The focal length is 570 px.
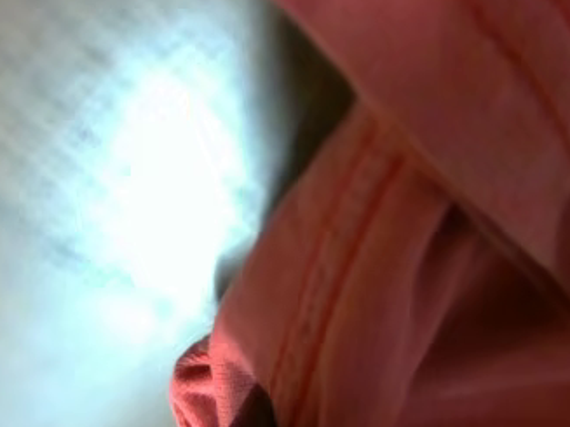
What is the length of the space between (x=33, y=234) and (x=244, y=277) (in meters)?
0.042

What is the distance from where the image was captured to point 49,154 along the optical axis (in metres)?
0.101

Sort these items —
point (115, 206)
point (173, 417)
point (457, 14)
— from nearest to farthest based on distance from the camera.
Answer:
point (457, 14)
point (115, 206)
point (173, 417)

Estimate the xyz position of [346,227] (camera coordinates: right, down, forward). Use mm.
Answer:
(10, 2, 92)

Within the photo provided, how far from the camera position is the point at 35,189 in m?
0.104

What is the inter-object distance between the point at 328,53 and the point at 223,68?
0.055ft

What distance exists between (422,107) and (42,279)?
3.18 inches

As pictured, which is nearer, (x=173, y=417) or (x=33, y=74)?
(x=33, y=74)

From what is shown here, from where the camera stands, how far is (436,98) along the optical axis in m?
0.087

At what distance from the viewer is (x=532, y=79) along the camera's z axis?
0.281 ft

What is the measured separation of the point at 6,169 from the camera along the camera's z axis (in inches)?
4.06

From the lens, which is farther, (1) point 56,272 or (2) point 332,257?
(1) point 56,272

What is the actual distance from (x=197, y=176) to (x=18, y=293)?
4.9 centimetres

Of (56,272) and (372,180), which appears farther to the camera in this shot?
(56,272)

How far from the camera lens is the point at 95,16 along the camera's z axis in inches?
3.47

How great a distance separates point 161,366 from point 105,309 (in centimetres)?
1.8

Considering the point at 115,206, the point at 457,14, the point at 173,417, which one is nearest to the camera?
the point at 457,14

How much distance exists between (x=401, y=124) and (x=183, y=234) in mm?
45

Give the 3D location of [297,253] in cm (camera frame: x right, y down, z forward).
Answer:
(0.2, 0.7, 9.7)

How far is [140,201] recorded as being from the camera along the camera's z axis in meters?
0.103

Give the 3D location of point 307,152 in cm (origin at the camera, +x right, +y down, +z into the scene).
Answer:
(0.4, -1.0, 9.5)

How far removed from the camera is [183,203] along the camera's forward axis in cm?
10.3

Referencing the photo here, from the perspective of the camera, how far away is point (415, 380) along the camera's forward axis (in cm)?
11.1
